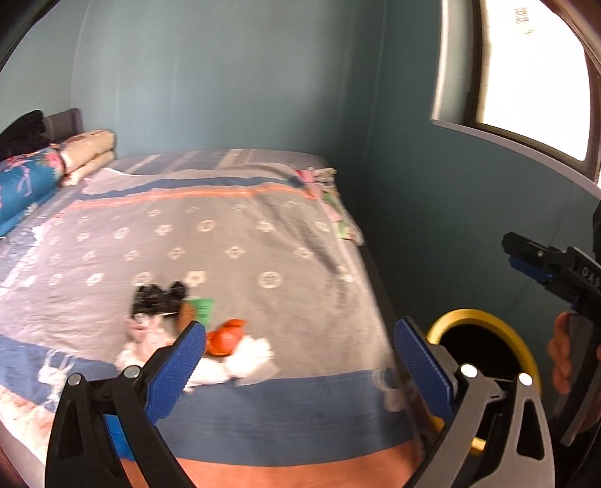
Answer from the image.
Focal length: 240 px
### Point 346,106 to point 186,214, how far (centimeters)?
Approximately 136.3 cm.

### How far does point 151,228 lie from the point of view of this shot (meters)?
0.582 m, roughly.

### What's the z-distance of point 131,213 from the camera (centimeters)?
I'd say 63.9 cm.

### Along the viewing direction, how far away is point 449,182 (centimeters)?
69.8 cm or so.

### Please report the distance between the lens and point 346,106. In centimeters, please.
Its depth is about 144.5 cm.

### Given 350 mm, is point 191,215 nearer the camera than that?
no

